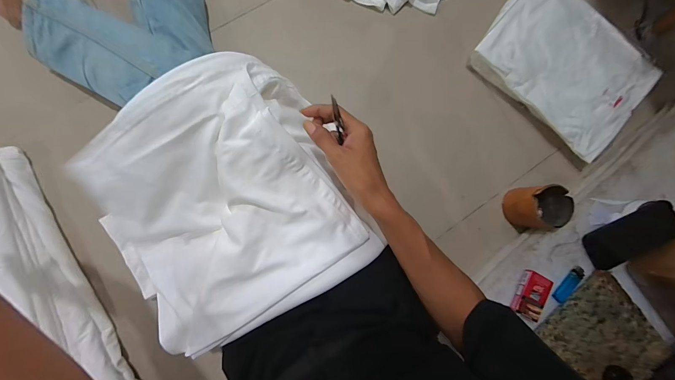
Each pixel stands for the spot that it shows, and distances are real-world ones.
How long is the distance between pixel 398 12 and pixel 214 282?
0.64 m

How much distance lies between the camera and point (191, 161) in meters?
0.40

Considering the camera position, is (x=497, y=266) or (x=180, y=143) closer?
(x=180, y=143)

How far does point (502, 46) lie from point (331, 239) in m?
0.55

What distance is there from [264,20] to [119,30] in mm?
257

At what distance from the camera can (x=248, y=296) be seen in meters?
0.39

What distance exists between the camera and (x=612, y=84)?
0.63 meters

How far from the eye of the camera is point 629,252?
60.6cm

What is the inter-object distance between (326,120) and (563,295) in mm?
581

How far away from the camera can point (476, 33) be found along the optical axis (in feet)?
2.19

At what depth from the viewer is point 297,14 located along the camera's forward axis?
62.7 cm

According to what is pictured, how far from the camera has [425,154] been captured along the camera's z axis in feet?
2.10

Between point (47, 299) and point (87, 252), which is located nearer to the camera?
point (47, 299)

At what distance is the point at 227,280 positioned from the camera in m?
0.39

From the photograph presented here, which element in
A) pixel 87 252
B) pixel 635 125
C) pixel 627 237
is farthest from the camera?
pixel 635 125

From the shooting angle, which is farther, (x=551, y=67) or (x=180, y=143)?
(x=551, y=67)

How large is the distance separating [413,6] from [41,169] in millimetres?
786

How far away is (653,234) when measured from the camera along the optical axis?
0.56 meters

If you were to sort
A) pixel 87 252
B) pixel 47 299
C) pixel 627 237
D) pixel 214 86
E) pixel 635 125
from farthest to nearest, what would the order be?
pixel 635 125, pixel 627 237, pixel 87 252, pixel 47 299, pixel 214 86

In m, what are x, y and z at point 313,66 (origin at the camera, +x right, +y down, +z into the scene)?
(-0.049, -0.256, 0.633)

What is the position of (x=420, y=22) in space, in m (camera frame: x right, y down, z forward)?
(0.180, -0.363, 0.655)

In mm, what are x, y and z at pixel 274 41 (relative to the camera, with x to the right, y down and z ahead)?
(-127, -298, 616)

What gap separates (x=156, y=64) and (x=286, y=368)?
45.4 centimetres
